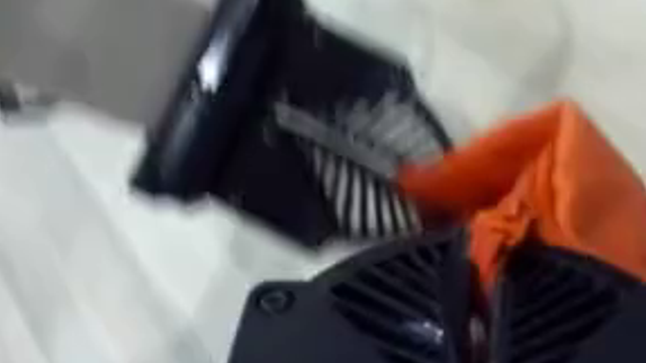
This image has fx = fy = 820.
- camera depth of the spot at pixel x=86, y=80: 314 millimetres.
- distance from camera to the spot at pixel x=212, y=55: 323 millimetres.
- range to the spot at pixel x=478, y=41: 474 millimetres.
